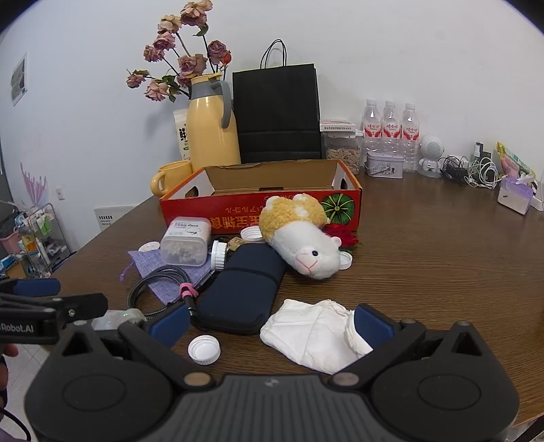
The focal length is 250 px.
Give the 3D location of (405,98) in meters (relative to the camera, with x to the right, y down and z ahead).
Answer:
(0.419, -0.467, 0.621)

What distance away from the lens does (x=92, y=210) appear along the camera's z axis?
118.5 centimetres

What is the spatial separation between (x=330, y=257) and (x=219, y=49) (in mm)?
630

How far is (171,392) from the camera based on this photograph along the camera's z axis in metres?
0.048

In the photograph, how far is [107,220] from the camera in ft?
3.884

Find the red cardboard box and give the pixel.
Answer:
(261, 203)

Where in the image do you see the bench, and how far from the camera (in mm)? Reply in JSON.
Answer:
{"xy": [442, 245], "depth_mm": 337}

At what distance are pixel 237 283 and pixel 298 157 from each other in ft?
1.784

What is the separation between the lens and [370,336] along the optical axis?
105 millimetres

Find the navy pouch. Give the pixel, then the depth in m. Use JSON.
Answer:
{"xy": [241, 289], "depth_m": 0.256}

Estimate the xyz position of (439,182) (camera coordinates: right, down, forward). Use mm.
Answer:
(494, -188, 617)

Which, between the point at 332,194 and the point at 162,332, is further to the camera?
the point at 332,194

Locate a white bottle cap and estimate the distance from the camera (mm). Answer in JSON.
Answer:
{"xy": [203, 349], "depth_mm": 213}

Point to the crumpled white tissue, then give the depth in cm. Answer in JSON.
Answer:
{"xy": [313, 332], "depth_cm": 22.0}

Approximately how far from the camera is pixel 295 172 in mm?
569

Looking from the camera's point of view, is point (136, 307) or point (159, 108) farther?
point (159, 108)

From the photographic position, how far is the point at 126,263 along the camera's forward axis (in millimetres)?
364

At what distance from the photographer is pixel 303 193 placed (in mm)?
361

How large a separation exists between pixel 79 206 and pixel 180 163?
3.428ft

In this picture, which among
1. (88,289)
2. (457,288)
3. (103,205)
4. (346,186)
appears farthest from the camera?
(103,205)

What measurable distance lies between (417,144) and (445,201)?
267 millimetres

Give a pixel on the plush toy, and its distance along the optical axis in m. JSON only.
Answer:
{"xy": [299, 234], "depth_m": 0.279}

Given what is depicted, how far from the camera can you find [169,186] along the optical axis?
2.074 feet
